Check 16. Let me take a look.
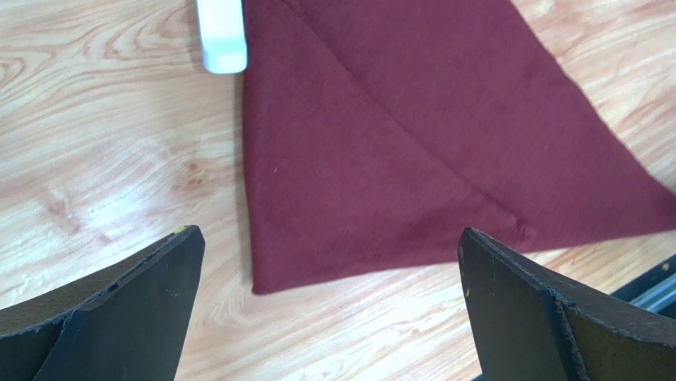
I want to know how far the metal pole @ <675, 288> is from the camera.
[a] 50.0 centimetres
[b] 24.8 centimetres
[a]
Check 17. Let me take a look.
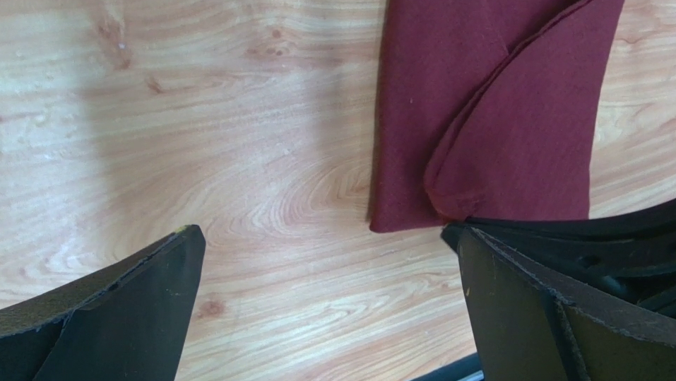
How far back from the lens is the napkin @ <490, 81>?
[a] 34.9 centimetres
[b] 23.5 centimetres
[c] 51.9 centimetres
[a]
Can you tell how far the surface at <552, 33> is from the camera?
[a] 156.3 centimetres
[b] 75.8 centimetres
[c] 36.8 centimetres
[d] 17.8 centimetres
[c]
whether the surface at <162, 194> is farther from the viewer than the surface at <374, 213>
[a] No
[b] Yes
[a]
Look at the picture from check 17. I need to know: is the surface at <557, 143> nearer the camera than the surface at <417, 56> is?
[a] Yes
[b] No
[b]
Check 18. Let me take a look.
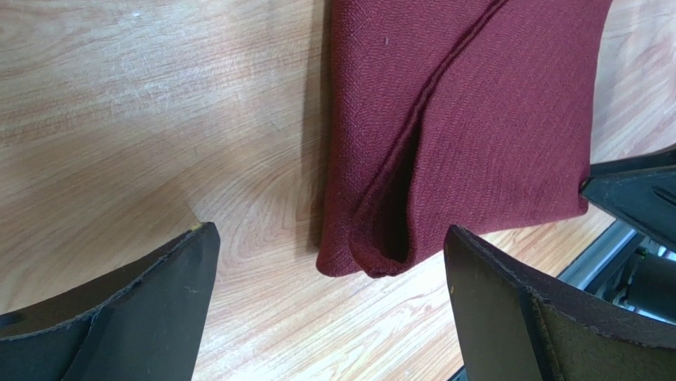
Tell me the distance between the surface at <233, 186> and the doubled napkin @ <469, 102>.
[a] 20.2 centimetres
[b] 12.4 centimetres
[b]
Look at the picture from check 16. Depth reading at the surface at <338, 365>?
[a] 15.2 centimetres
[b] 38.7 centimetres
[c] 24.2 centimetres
[b]
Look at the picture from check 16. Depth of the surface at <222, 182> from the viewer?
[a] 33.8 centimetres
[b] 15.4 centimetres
[a]
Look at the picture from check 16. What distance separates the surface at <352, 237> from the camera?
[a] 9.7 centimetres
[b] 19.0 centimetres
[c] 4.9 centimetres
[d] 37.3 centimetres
[d]
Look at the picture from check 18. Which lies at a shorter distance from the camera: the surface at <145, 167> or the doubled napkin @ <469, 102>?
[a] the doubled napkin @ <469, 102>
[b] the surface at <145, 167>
[b]
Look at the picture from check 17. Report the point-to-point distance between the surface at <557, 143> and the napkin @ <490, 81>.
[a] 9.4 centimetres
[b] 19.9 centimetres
[a]
